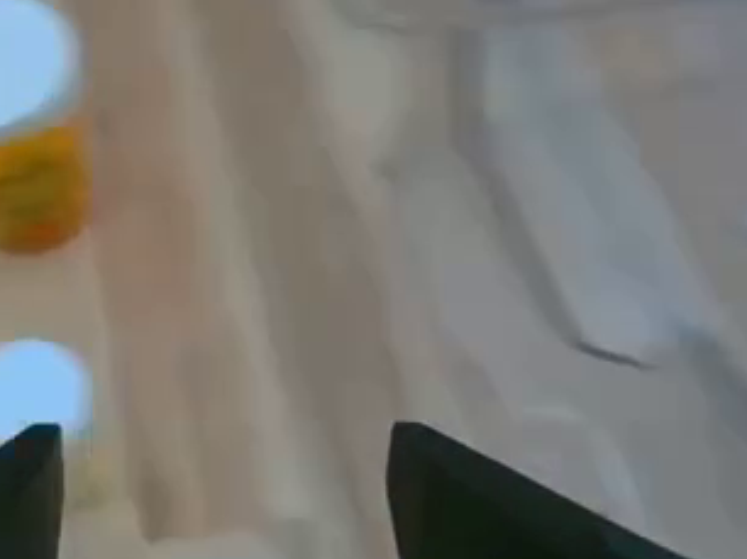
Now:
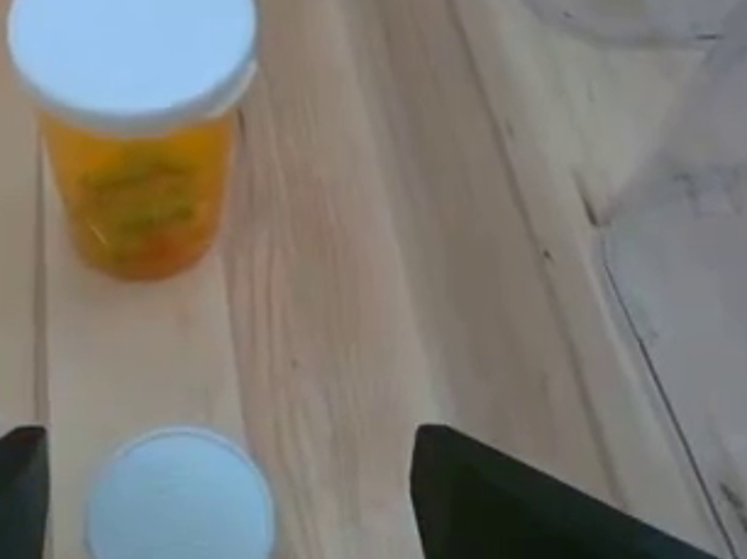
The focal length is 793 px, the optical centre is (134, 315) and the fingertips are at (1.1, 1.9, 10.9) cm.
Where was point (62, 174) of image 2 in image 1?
out of view
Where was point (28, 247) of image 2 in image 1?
out of view
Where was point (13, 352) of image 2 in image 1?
out of view
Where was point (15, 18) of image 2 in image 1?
out of view
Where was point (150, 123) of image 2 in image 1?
[17, 133]
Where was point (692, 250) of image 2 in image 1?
[461, 199]
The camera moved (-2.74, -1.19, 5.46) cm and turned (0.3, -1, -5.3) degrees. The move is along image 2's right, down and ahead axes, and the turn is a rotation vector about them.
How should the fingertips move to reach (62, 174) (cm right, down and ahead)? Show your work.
In image 1: out of view, so can't triangulate
Depth by eye: about 16.7 cm
Right of the camera = (x - centre x) * depth / focal length = (62 - 134) * 16.7 / 793 = -1.5 cm
Down from the camera = (y - centre y) * depth / focal length = (174 - 315) * 16.7 / 793 = -3.0 cm
From the fingertips = (right, down, depth) - fingertips = (-1.5, -3.0, 16.7) - (1.1, 1.9, 10.9) = (-2.6, -4.9, 5.8) cm
If I closed now, would that point be between the fingertips? no
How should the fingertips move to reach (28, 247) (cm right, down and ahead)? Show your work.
In image 1: out of view, so can't triangulate
Depth by eye: about 20.1 cm
Right of the camera = (x - centre x) * depth / focal length = (28 - 134) * 20.1 / 793 = -2.7 cm
Down from the camera = (y - centre y) * depth / focal length = (247 - 315) * 20.1 / 793 = -1.7 cm
From the fingertips = (right, down, depth) - fingertips = (-2.7, -1.7, 20.1) - (1.1, 1.9, 10.9) = (-3.8, -3.6, 9.2) cm
If I closed now, would that point be between the fingertips? no
